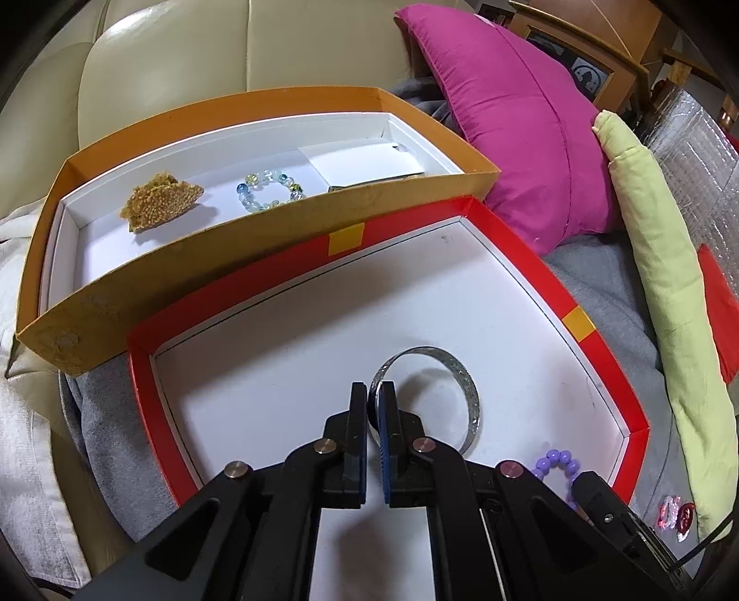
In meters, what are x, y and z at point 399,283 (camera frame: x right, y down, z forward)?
(0.020, -0.022, 0.180)

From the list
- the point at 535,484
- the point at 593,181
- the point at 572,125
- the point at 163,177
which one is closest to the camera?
the point at 535,484

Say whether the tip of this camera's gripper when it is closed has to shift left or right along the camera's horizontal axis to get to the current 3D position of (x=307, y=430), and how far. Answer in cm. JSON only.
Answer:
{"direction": "left", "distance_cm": 2.8}

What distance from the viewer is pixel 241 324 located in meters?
0.145

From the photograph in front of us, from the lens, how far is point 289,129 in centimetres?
20.8

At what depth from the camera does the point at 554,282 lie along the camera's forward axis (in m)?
0.184

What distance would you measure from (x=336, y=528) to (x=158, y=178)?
235mm

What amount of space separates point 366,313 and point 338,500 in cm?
11.0

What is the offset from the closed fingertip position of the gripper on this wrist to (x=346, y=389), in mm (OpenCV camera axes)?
(-11, 1, 8)

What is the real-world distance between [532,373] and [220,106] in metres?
0.342

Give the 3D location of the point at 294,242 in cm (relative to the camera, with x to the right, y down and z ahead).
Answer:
(-4.0, -4.0, 14.5)

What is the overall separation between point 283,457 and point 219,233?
105mm

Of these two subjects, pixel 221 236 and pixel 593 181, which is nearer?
pixel 221 236

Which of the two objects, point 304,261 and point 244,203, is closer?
point 304,261

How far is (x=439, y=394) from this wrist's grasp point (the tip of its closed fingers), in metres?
0.041

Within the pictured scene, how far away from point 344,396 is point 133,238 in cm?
18.8

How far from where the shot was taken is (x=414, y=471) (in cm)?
7.4

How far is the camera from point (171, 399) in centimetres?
11.5

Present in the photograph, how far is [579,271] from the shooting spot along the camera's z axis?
26.0cm

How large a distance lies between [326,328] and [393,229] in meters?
0.084

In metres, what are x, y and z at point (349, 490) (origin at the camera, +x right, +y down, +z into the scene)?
(-0.005, 0.047, 0.067)

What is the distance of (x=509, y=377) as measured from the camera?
0.525 feet

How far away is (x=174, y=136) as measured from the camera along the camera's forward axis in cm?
17.3

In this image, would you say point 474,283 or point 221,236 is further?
point 474,283

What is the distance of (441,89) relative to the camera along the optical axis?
24.4 cm

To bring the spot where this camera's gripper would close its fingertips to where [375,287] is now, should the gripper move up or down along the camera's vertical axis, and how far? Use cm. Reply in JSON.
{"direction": "up", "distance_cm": 5.3}

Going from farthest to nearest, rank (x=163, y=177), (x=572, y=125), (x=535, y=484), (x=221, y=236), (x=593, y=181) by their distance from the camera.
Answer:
(x=593, y=181)
(x=572, y=125)
(x=163, y=177)
(x=221, y=236)
(x=535, y=484)
